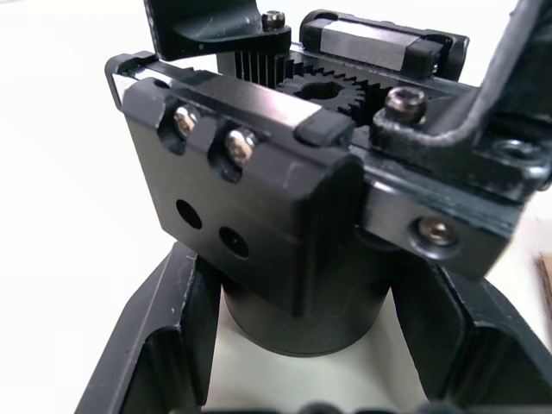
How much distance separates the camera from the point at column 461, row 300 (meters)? ~0.060 meters.
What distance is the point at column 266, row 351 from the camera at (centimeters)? ~8.8 centimeters.
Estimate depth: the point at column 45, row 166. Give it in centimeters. ~14.6 centimeters.
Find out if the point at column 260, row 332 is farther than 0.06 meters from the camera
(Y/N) Y.
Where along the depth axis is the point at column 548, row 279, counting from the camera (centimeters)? ~10.1 centimeters.
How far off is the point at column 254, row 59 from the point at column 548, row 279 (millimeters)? ~106 millimeters.
